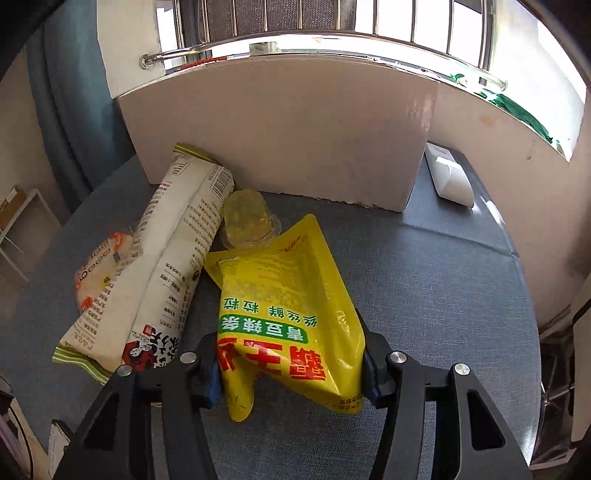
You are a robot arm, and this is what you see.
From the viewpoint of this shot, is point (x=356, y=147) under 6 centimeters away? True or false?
False.
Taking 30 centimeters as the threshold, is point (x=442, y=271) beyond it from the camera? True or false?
False.
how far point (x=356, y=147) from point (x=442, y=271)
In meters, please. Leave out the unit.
0.114
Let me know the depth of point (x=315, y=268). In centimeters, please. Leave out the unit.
11.1
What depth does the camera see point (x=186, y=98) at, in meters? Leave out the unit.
0.134
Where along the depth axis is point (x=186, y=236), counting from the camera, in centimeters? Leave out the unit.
11.7
